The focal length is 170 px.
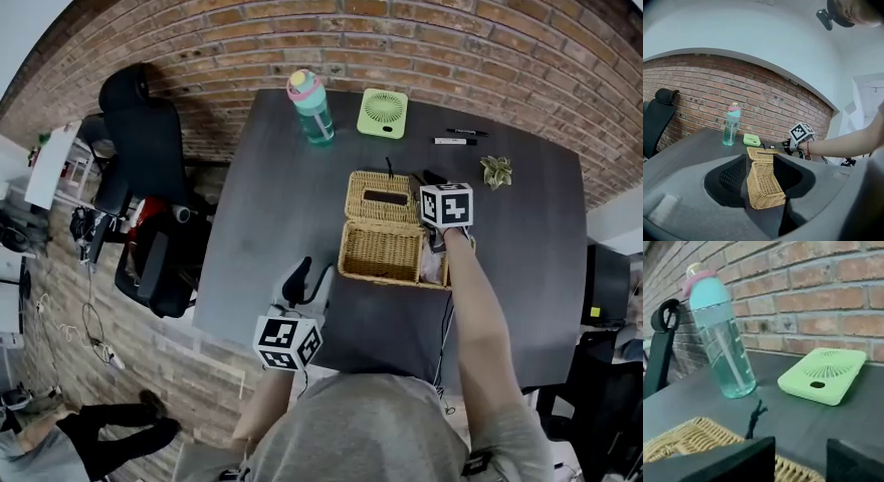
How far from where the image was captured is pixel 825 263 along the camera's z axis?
32.7 centimetres

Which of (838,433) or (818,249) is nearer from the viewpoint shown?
(838,433)

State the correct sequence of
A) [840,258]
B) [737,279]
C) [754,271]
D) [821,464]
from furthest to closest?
[737,279], [754,271], [840,258], [821,464]

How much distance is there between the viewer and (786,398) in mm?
334

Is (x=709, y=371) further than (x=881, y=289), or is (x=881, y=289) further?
(x=709, y=371)

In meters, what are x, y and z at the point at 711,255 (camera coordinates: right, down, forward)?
(-0.202, -0.382, 0.589)

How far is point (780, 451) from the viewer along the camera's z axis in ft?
0.750

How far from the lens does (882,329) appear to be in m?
0.299

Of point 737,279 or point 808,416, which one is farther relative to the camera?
point 737,279

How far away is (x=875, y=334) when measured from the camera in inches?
12.36

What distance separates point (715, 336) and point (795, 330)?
224 mm

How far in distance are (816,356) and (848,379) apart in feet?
0.394

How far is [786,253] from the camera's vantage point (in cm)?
38.2

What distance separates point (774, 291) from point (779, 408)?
1.028 feet

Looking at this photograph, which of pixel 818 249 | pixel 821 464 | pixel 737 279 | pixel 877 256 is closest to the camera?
pixel 821 464

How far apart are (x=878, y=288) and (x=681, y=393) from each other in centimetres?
54.1

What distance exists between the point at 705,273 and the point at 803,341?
290 mm

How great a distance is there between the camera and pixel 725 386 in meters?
0.387

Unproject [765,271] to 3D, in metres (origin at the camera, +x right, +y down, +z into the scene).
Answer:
(-0.002, -0.246, 0.452)

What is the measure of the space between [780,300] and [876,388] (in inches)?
12.95

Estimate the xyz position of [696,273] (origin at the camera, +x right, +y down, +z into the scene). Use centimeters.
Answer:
(-12.4, -15.4, 29.5)

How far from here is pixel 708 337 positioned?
0.343 meters

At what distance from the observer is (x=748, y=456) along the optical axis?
0.079m
